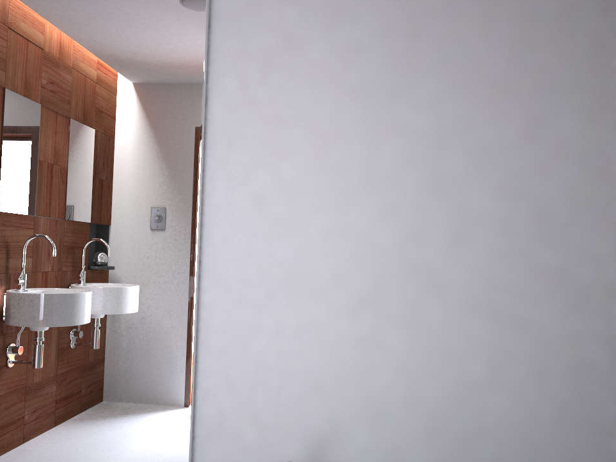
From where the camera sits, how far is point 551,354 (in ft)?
4.54

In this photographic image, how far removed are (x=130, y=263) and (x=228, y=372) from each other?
0.38m

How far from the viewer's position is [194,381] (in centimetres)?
147

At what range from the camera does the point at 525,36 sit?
1427 mm

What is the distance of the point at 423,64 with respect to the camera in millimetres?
1451

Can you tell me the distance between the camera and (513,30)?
143cm

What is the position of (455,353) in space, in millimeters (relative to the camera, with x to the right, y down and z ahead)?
(366, 304, 1409)

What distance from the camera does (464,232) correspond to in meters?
1.42

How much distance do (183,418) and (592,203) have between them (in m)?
1.15

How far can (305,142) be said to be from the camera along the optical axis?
1476mm

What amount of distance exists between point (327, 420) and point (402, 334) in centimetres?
29

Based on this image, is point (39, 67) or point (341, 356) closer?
point (341, 356)

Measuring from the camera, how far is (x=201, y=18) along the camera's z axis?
1.50 m

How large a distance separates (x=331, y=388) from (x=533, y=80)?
0.92m

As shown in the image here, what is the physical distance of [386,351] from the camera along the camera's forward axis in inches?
56.3

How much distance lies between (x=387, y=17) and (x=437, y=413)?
1.01 meters

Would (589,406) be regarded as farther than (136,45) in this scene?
No

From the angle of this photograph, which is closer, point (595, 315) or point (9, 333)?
point (595, 315)

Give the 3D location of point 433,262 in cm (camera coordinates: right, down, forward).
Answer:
(31, 8, 143)

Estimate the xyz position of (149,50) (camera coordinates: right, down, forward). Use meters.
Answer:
(-0.42, -0.48, 1.51)

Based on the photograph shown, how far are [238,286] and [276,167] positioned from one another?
0.33 meters
